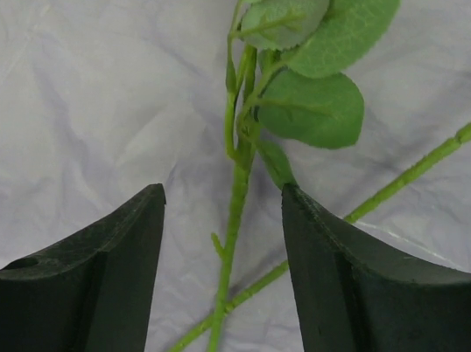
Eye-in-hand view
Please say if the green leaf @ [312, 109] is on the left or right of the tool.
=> right
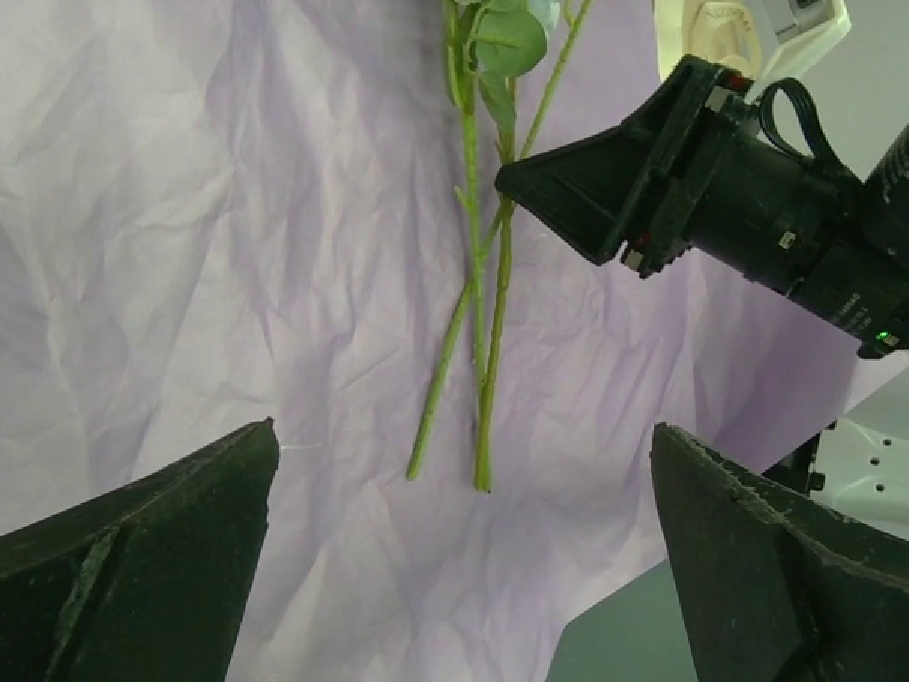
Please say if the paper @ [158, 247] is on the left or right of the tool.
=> left
